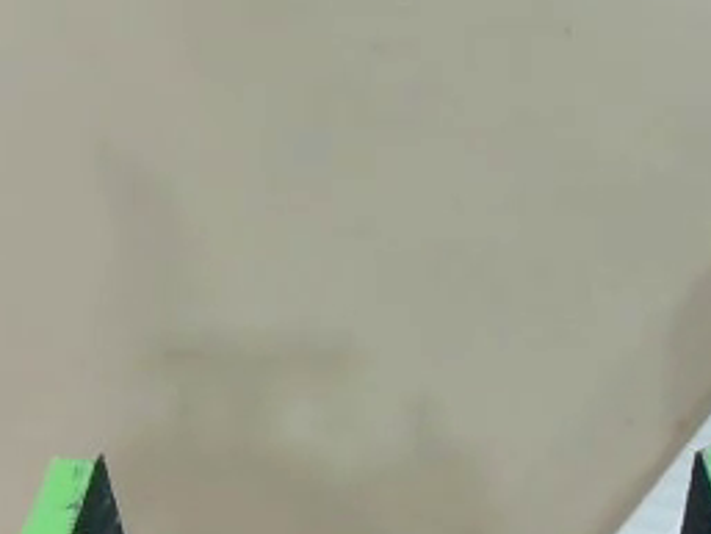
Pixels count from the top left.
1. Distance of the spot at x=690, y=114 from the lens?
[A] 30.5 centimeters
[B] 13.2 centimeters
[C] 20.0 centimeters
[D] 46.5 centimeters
[D] 46.5 centimeters
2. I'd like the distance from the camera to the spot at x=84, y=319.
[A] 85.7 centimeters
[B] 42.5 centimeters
[B] 42.5 centimeters
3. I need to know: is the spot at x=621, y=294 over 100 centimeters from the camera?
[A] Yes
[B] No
[B] No
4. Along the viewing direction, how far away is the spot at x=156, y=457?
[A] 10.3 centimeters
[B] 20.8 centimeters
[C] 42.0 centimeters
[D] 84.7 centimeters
[C] 42.0 centimeters
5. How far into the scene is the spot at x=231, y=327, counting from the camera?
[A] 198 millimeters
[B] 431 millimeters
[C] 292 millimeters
[B] 431 millimeters
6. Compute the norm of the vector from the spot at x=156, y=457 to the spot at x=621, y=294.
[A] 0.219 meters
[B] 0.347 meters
[A] 0.219 meters
